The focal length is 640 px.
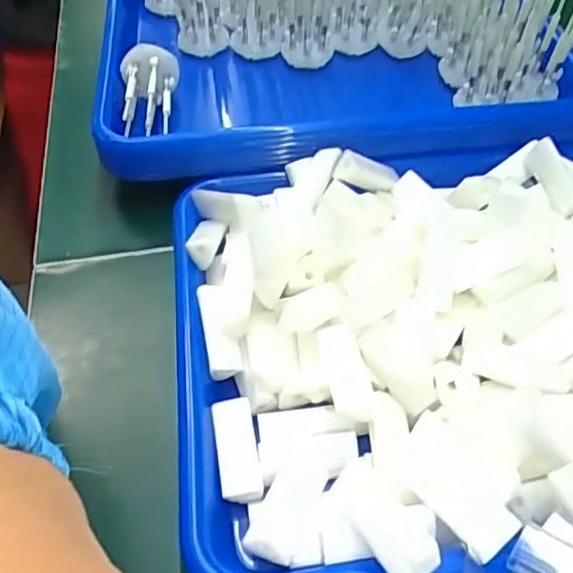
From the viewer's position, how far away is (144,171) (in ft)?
1.302

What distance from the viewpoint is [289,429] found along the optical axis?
0.979ft

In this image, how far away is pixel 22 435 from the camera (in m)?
0.207

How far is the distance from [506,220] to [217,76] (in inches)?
10.24

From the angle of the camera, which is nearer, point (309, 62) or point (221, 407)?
point (221, 407)

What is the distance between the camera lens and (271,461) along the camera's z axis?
0.287 m

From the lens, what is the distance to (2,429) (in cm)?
20.1

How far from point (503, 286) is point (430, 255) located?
4.0 cm

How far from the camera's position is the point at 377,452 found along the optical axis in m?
0.280

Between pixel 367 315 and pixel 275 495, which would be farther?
pixel 367 315

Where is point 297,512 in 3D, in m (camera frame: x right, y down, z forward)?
(0.004, 0.092, 0.265)

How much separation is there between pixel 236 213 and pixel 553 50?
239 millimetres

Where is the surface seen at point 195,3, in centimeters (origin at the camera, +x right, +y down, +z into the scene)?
(-7.0, -21.9, 48.8)

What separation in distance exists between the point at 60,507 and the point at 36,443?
35 mm

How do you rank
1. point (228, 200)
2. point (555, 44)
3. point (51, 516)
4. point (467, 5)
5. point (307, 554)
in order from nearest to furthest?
point (51, 516)
point (307, 554)
point (228, 200)
point (555, 44)
point (467, 5)

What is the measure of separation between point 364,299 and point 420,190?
95mm

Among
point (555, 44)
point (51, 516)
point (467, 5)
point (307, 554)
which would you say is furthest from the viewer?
point (467, 5)

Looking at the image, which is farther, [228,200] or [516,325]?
[228,200]

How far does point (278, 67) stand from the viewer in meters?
0.477

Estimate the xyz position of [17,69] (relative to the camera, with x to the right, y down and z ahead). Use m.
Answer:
(-0.413, -0.333, 0.971)

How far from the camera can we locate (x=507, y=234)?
0.339 meters

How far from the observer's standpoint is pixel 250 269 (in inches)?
12.91

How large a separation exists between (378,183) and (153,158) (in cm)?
13.8
